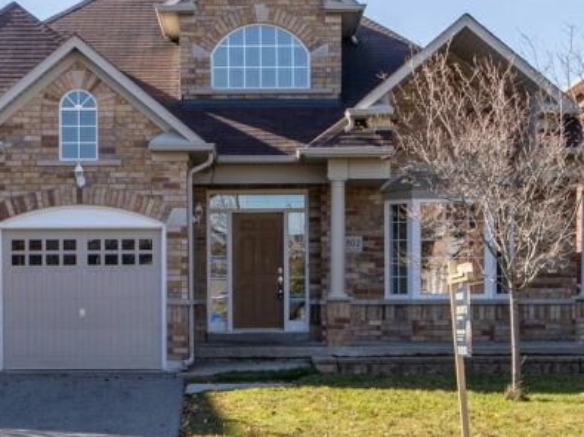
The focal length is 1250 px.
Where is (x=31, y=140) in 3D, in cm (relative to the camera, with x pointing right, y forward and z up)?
(-373, 1771, 111)

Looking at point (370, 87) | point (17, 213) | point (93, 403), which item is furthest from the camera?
point (370, 87)

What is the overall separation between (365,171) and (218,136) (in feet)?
7.75

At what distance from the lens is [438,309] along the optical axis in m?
19.3

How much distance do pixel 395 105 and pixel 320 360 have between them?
4.57 metres

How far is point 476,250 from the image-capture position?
1896 cm

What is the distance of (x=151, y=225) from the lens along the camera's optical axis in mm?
17875

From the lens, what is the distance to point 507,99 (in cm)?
1669

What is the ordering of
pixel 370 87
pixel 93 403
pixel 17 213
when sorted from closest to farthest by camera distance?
pixel 93 403 → pixel 17 213 → pixel 370 87

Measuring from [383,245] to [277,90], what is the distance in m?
3.06

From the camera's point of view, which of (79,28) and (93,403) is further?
(79,28)

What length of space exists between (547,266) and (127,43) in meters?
9.04

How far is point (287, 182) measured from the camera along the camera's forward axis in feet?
63.9

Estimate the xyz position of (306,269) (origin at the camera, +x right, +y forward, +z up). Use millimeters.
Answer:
(230, 20048, -813)

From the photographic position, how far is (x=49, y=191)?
58.2 ft

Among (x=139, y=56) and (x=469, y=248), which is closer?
(x=469, y=248)

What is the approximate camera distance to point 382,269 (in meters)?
19.8

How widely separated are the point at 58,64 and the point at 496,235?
670 cm

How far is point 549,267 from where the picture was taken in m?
17.0

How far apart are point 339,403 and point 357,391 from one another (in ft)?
3.38

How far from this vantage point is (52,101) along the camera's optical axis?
1765 cm

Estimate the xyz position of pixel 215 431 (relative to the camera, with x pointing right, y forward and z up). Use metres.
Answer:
(-0.78, 12.72, -2.17)
